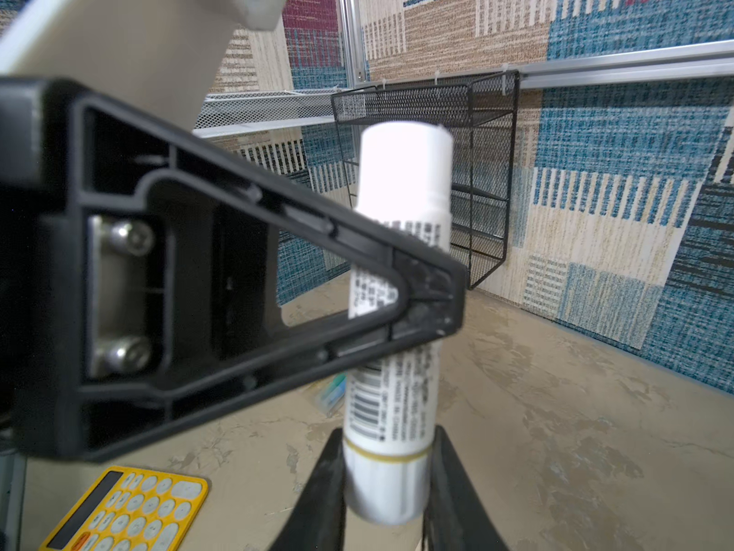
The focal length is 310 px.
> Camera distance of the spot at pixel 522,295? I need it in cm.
61.0 centimeters
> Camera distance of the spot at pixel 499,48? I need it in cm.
48.1 centimeters
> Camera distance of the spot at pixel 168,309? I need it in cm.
6.7 centimeters
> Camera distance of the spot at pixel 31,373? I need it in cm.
6.1 centimeters
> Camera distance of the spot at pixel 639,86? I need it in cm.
37.6 centimeters
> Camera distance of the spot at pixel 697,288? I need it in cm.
40.2 centimeters
